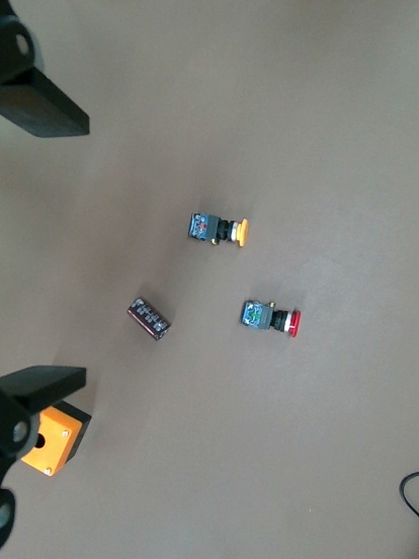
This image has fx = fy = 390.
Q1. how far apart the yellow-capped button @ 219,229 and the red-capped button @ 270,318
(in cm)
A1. 14.2 centimeters.

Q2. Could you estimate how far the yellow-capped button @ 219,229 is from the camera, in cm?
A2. 55.1 centimeters.

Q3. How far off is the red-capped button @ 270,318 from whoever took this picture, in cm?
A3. 53.2 centimeters.

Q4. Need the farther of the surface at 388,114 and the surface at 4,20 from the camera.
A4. The surface at 388,114.

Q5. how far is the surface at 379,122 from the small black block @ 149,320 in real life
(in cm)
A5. 42.9 centimeters.

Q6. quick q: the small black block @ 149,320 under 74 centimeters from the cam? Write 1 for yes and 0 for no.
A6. 1

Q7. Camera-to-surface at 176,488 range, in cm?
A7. 57.1 centimeters.

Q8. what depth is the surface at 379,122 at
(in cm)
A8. 54.4 centimeters.

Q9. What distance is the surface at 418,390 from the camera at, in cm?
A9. 52.5 centimeters.

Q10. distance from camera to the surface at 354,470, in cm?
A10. 53.5 centimeters.

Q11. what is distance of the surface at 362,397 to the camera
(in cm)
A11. 53.6 centimeters.

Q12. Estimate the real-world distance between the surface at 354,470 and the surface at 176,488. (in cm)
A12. 25.6 centimeters.

